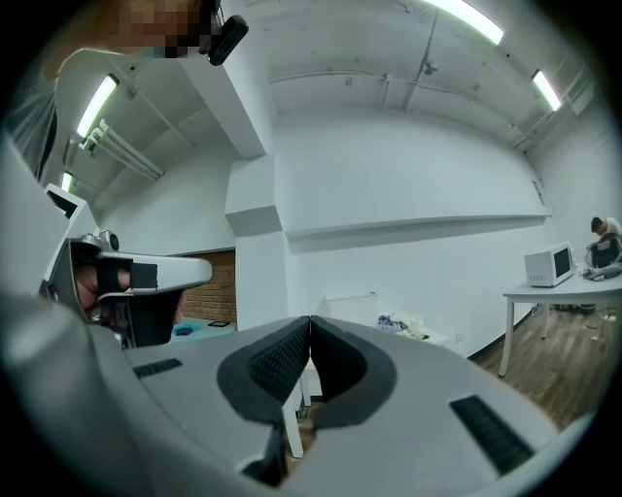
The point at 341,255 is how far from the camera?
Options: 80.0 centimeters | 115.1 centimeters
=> 115.1 centimeters
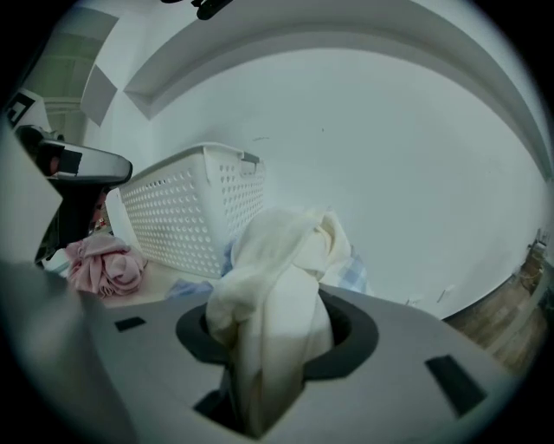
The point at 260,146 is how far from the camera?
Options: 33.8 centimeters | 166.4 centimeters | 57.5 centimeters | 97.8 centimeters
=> 33.8 centimeters
